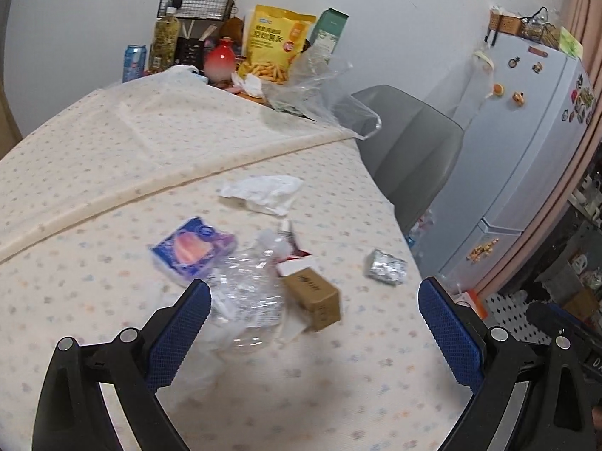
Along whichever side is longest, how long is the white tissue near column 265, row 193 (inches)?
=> 3.4 in
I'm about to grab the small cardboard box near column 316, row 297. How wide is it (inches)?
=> 1.1 in
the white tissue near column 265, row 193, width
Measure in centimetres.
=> 4.3 cm
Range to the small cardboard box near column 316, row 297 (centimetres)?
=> 18.2 cm
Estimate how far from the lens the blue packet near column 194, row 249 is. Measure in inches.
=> 8.6 in
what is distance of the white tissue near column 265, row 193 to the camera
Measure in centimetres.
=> 29.7 cm
